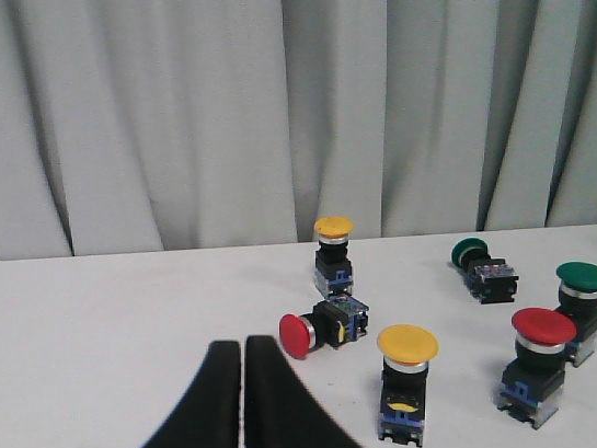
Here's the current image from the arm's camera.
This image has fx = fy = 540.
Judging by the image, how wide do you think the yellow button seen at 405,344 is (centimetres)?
I'd estimate 3.6 cm.
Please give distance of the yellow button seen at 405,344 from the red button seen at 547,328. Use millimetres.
They're about 97 mm apart.
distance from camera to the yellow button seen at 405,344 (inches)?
13.5 in or so.
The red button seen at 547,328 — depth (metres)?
It's 0.355 m away.
